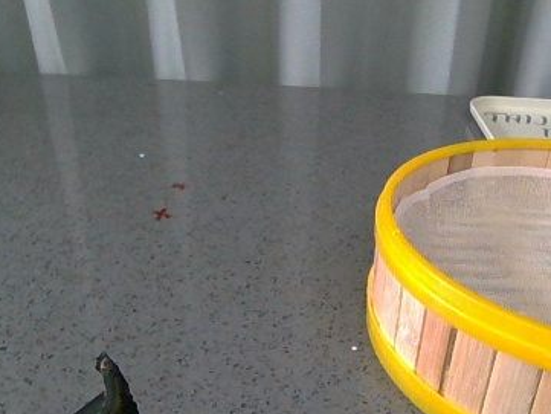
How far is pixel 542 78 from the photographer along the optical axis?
2.279ft

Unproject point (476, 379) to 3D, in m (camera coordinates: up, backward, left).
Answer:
(-0.067, -0.225, -0.078)

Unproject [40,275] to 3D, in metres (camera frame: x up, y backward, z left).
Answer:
(-0.040, -0.358, 0.134)

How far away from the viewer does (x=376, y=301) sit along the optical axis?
0.946ft

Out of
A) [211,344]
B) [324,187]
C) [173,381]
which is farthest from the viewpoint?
[324,187]

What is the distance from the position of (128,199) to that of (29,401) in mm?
210

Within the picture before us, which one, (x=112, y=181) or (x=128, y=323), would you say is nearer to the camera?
(x=128, y=323)

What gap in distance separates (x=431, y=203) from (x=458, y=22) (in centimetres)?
39.7

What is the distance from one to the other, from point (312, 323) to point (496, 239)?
11.8cm

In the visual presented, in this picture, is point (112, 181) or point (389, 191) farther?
point (112, 181)

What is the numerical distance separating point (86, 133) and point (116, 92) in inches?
5.87

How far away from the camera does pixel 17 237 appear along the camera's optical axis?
0.401 meters

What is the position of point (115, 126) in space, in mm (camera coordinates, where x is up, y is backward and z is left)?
(75, -606, 151)

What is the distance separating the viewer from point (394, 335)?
0.875ft

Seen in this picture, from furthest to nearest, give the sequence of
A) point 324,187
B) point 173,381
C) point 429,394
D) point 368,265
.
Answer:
point 324,187, point 368,265, point 173,381, point 429,394

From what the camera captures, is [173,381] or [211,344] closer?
[173,381]

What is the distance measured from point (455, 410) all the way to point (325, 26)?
1.762 feet

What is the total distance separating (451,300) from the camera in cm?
22.5

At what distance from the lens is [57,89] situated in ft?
2.386

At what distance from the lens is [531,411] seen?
0.213 metres

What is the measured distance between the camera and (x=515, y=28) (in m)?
0.700

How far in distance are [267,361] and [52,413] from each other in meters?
0.096

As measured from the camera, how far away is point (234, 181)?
48.6 cm
